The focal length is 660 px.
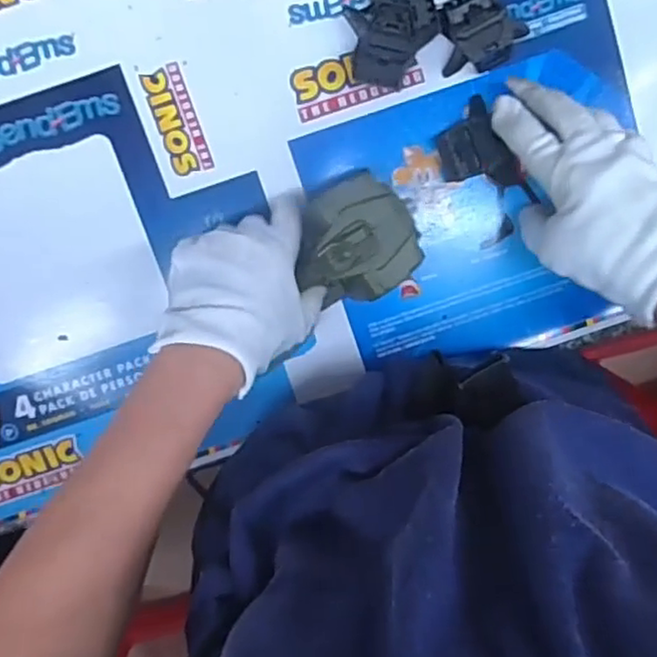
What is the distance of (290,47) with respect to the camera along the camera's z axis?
48.6cm

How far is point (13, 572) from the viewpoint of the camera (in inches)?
13.12

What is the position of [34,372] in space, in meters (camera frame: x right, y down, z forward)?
(-0.228, 0.034, 0.528)

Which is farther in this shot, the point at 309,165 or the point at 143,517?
the point at 309,165

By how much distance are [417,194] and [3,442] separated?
37.8 cm

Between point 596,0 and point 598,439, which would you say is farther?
point 596,0

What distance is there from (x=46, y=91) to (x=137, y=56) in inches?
2.85

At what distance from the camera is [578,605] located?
198 mm

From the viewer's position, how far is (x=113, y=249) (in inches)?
20.08

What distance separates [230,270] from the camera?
0.40m

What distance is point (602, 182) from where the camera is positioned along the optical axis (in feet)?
1.34

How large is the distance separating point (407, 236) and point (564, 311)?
159 mm

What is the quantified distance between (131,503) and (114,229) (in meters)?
0.24

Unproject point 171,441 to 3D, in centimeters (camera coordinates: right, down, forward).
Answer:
(-8.3, 6.0, 35.9)

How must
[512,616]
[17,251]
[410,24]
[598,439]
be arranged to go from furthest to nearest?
[17,251] → [410,24] → [598,439] → [512,616]

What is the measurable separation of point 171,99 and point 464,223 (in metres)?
0.24

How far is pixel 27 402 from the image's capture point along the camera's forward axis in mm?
532

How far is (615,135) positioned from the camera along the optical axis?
422 mm

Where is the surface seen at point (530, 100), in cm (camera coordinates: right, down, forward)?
(14.0, -15.8, 45.1)

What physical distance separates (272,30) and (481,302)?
0.845 feet

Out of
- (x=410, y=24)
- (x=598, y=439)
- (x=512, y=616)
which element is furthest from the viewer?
(x=410, y=24)

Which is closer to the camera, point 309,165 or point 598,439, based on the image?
point 598,439

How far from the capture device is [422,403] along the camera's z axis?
1.239 feet
